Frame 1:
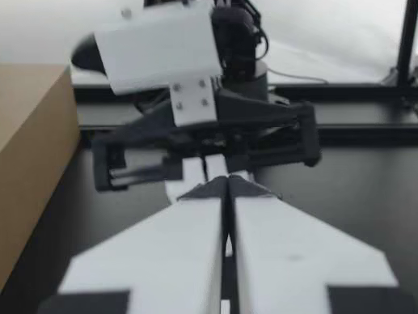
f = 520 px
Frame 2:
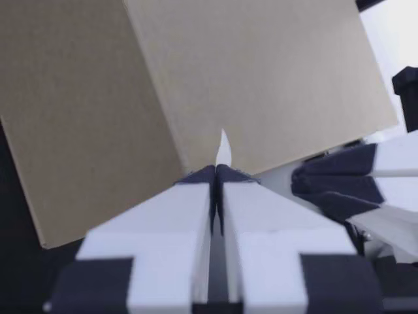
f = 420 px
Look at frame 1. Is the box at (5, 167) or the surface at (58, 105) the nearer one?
The box at (5, 167), it seems.
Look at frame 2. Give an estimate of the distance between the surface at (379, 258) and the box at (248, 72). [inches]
16.4in or so.
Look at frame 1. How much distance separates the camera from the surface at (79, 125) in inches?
Roughly 31.4in.
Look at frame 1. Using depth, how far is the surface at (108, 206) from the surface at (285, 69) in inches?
The distance is about 19.9in.
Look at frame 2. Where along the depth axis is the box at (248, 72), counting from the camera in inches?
That's 9.3in.
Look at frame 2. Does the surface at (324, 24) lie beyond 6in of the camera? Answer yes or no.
Yes.
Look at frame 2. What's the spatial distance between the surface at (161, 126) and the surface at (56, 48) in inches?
About 2.9in, straight-line.
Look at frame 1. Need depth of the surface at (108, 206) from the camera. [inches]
25.2in, roughly.
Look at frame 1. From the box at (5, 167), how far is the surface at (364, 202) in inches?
Just about 16.2in.
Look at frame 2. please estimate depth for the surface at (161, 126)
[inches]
I'd estimate 6.7in.
